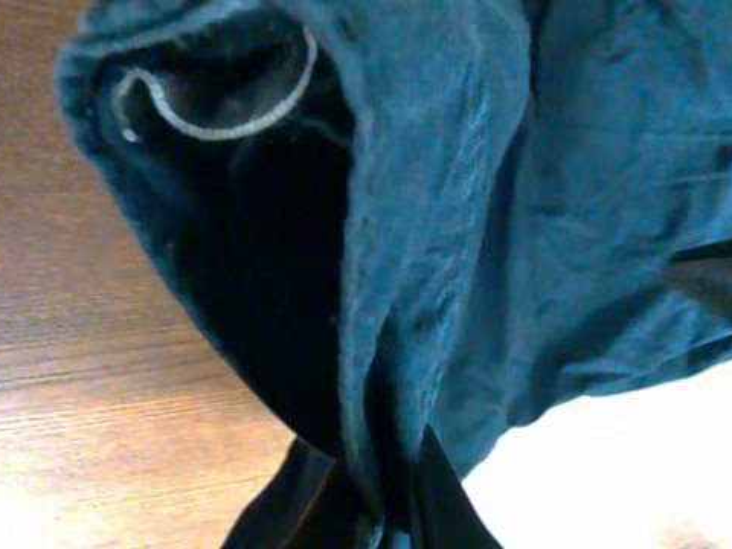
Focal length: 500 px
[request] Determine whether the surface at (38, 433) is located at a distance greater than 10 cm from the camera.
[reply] Yes.
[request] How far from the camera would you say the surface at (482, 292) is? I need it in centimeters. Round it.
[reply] 30 cm.
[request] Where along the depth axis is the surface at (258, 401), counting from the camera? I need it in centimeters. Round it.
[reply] 28 cm.
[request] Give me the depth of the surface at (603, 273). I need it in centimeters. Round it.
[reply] 32 cm.
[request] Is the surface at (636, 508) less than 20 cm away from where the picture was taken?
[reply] No.
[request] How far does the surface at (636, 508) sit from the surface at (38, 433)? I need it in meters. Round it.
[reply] 0.41 m.
